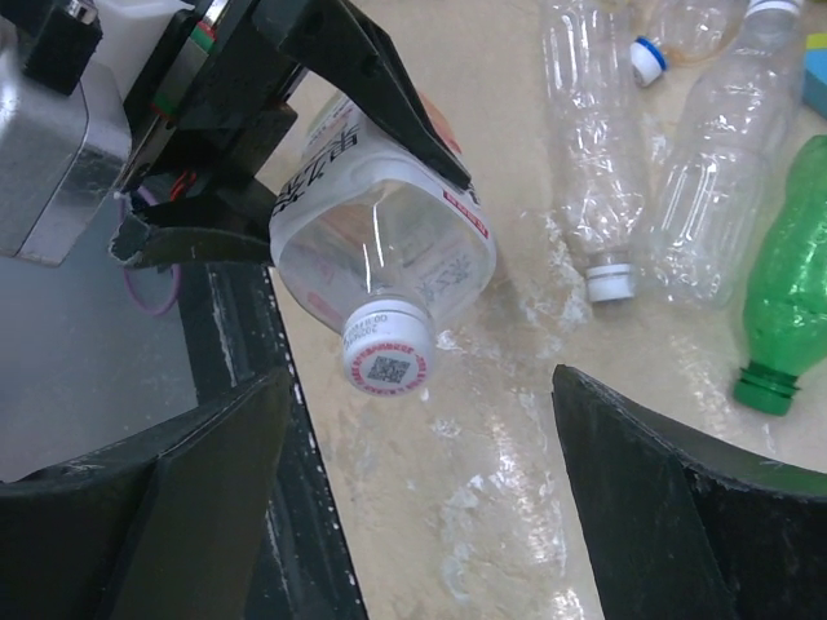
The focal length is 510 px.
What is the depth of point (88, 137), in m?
0.107
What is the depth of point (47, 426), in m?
0.568
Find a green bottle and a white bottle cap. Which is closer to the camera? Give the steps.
Green bottle: at (785, 309), depth ≈ 27.6 cm
White bottle cap: at (648, 58), depth ≈ 34.9 cm
Compare the depths: 27.6 < 34.9
Closer: green bottle
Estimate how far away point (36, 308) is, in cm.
61.3
